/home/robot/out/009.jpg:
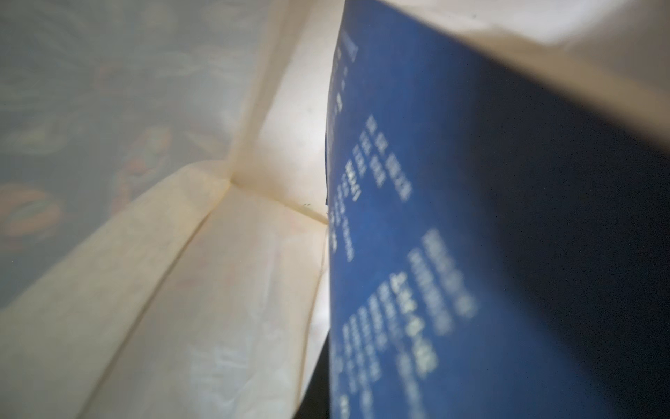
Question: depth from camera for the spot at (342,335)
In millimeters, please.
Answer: 67 mm from the camera.

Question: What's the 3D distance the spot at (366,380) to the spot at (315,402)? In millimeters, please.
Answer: ~19 mm

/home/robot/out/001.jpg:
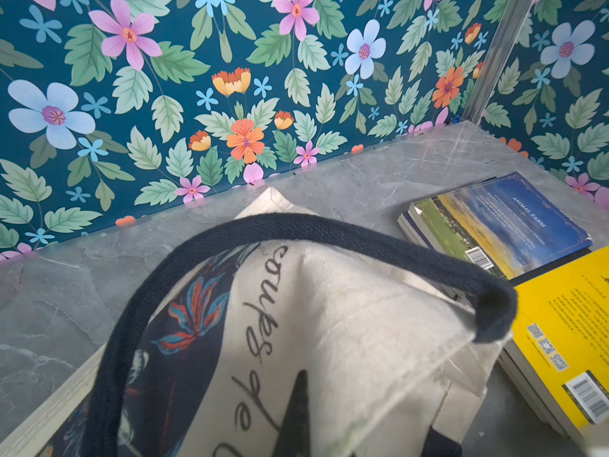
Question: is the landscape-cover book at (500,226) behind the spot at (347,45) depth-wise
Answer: No.

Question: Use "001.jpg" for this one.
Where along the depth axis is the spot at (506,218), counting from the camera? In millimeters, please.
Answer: Depth: 374 mm.

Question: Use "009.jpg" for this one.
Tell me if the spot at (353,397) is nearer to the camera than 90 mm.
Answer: Yes.

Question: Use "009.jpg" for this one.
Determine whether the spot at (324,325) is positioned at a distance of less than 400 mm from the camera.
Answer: Yes.

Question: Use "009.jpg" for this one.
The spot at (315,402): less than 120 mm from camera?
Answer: Yes.

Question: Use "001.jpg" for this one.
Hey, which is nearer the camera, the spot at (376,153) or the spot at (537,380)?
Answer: That's the spot at (537,380).

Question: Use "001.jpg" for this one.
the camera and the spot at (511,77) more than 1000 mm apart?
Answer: No.

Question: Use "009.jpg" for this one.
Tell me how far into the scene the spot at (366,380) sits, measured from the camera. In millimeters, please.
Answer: Around 54 mm.

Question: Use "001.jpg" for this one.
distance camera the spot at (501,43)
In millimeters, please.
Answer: 546 mm, roughly.

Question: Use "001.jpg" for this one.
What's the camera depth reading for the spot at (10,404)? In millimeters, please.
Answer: The camera is 325 mm from the spot at (10,404).

